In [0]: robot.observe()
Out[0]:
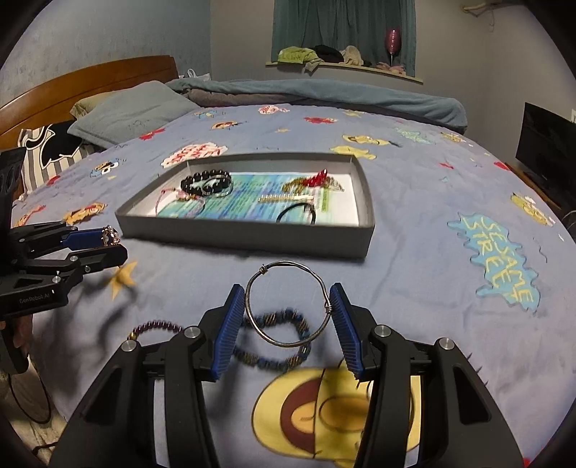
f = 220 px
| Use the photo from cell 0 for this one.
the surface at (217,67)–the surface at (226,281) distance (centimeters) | 269.6 |
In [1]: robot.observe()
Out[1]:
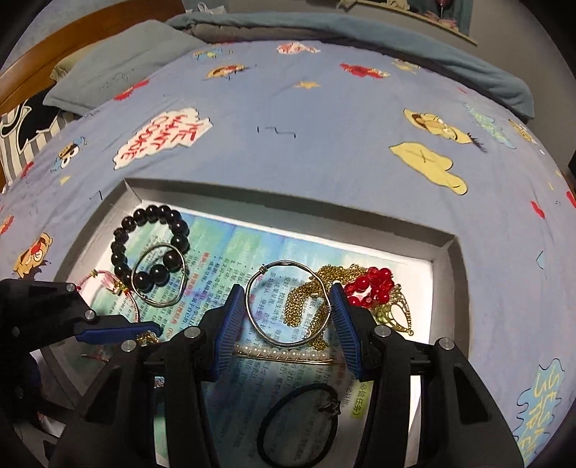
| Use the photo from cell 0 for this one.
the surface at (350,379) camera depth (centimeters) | 11.6 |
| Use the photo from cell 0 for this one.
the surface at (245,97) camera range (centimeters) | 105.3 |
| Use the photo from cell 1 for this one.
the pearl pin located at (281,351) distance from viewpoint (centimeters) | 11.8 |
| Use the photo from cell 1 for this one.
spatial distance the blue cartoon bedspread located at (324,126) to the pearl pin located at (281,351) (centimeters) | 24.6 |
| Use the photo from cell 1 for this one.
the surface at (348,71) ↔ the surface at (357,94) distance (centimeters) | 16.7 |
